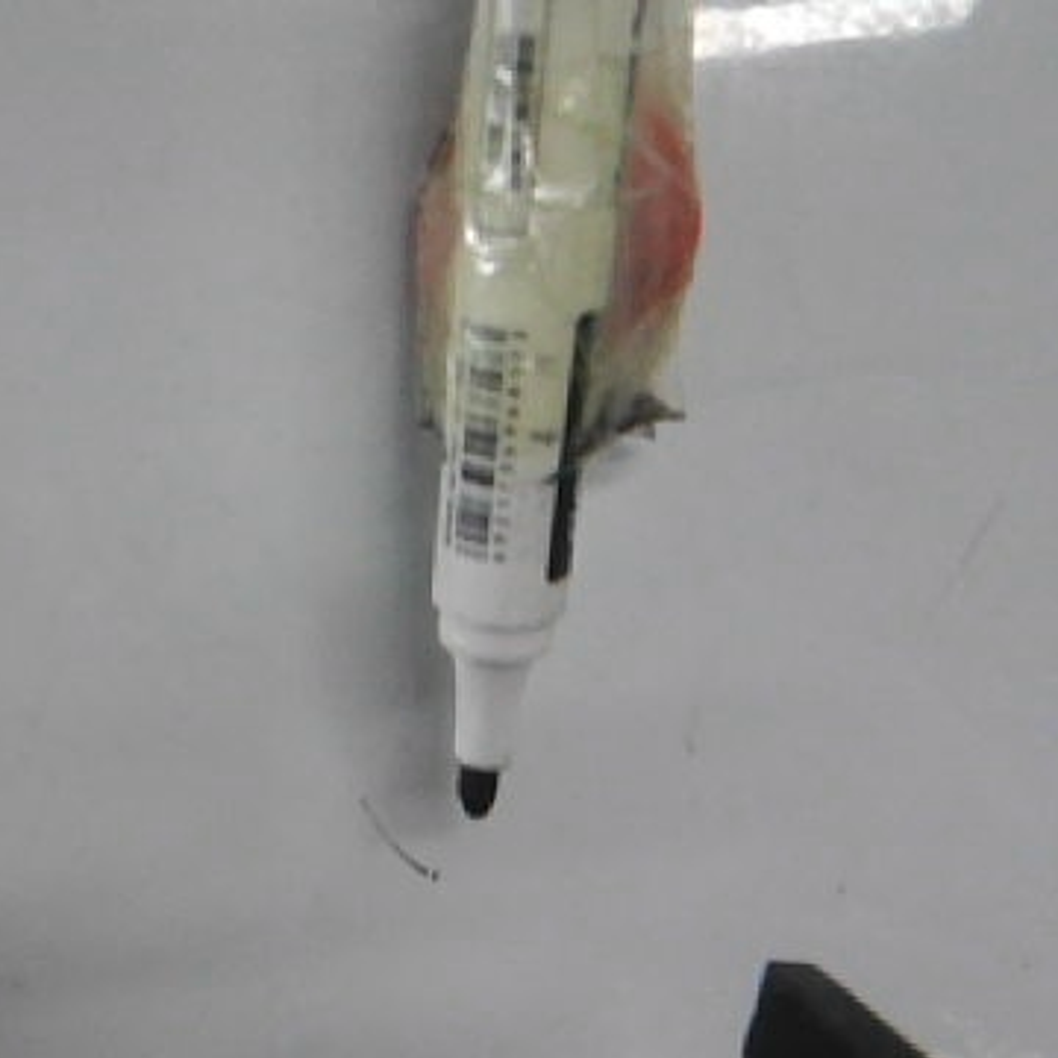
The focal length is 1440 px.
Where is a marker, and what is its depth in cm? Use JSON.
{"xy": [551, 301], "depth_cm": 13.7}
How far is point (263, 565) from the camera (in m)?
0.172
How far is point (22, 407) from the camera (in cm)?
16.5
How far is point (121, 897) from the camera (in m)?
0.187
